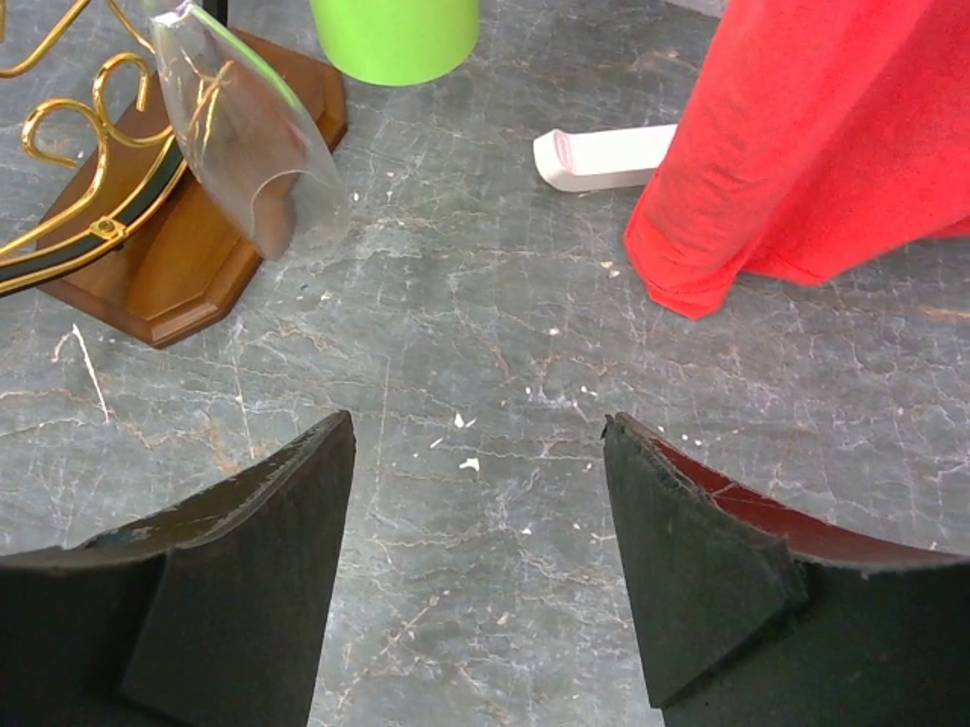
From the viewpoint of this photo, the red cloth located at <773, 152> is 20.3 cm away.
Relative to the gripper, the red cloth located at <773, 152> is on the right.
